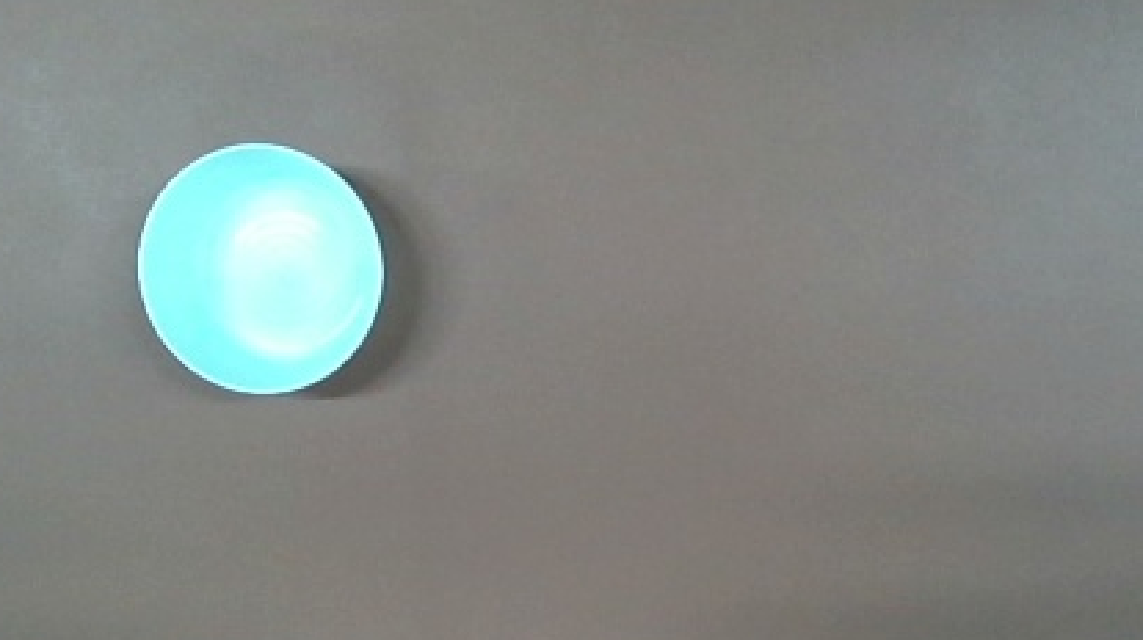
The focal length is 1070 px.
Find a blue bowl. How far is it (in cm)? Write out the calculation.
Location: (263, 268)
Endpoints: (136, 268), (385, 268)
Span in the image = 385 − 136 = 249 px
Physical span ≈ 12.1 cm
Distance = focal length × physical span / span in the image = 1070 × 12.1 / 249 = 52.0 cm
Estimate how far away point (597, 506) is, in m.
0.56
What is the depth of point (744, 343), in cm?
55.0
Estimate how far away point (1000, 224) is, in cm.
53.7
